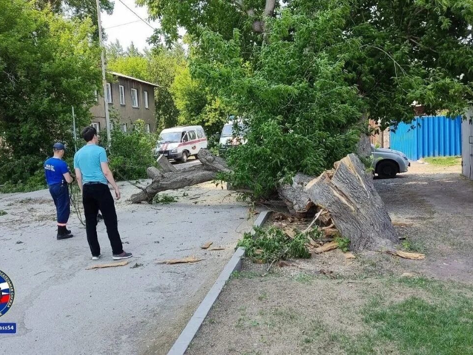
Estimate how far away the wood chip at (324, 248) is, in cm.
595.7
